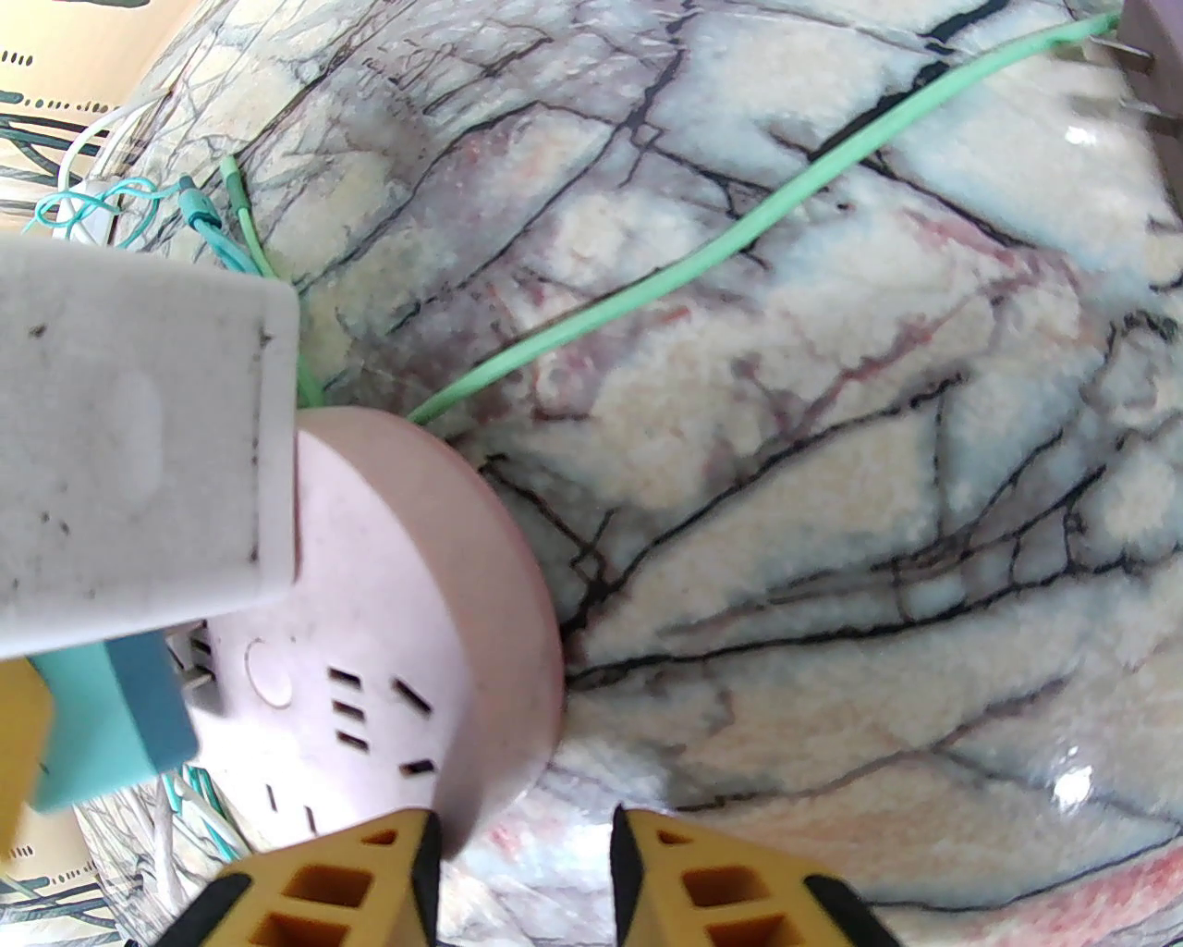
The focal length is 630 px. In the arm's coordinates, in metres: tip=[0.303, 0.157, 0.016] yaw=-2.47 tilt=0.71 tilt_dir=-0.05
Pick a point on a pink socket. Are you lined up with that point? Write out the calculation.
Pink socket: at (396, 591)
Spot straight below the gripper: (604, 743)
Offset right in the image ≈ -0.017 m
Offset up in the image ≈ 0.034 m
Image right, in the arm's axes = (cos(yaw), sin(yaw)) = (cos(-2.47), sin(-2.47)) = (-0.783, -0.622)
Image up, in the arm's axes = (-sin(yaw), cos(yaw)) = (0.622, -0.783)
Move = offset right * image right + offset up * image up = -0.017 * (-0.783, -0.622) + 0.034 * (0.622, -0.783) = (0.034, -0.016) m
New position = tip + move = (0.303, 0.157) + (0.034, -0.016) = (0.337, 0.141) m
Length of the move = sqrt(0.034^2 + (-0.016)^2) = 0.038 m
Lined up (within 0.02 m)? 0.038 >= 0.02, so no
